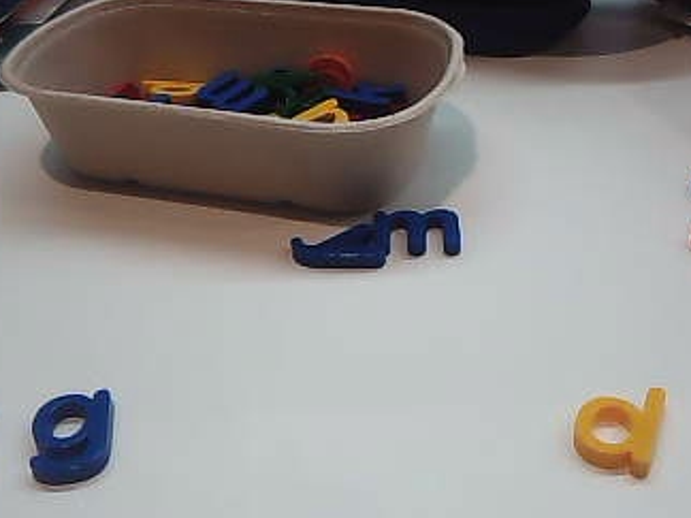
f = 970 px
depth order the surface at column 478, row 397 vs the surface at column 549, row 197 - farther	The surface at column 549, row 197
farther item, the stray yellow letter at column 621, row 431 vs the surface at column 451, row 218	The surface at column 451, row 218
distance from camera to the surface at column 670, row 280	344 millimeters
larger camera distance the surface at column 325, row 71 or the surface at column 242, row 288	The surface at column 325, row 71
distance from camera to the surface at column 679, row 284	341 millimeters
